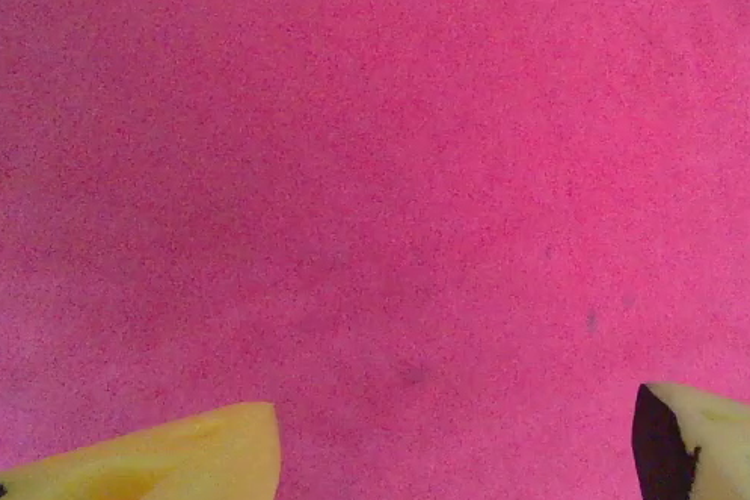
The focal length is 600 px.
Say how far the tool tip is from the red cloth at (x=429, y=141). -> 2.4 inches
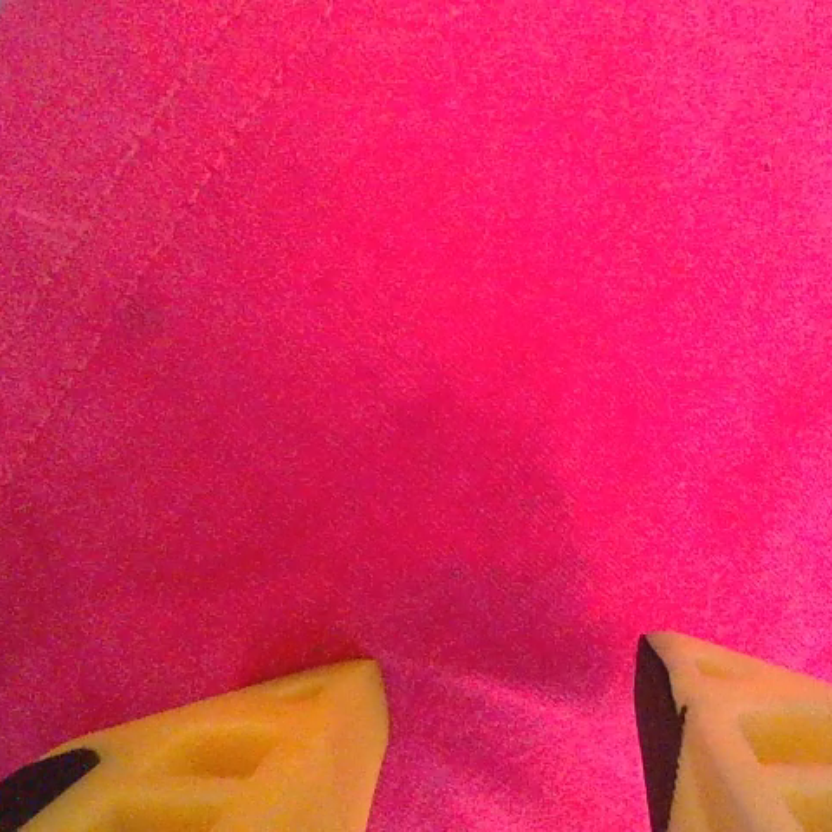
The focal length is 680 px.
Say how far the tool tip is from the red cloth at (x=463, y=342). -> 1.8 inches
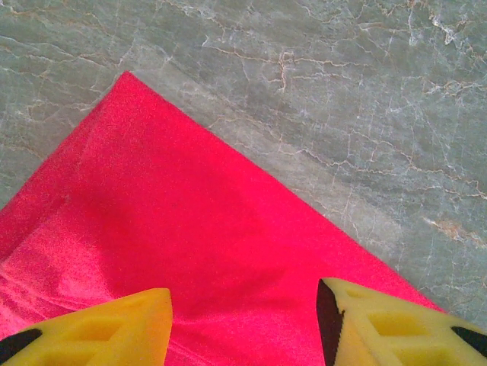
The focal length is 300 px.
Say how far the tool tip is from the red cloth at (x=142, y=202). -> 3.3 inches
